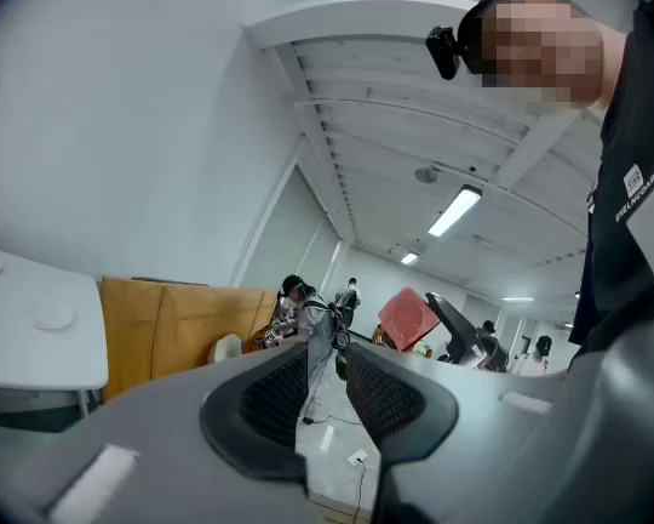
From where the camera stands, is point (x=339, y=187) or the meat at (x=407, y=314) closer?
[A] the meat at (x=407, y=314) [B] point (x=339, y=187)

[A] the meat at (x=407, y=314)

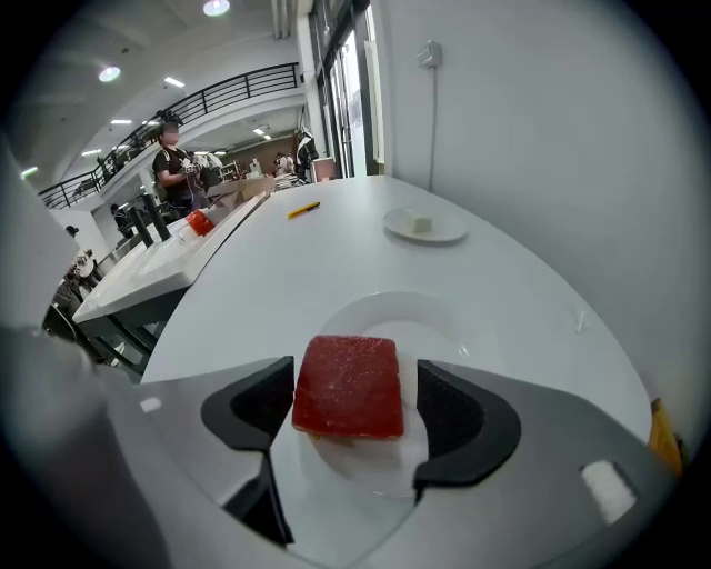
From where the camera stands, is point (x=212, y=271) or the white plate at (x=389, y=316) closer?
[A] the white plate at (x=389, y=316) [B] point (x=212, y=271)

[A] the white plate at (x=389, y=316)

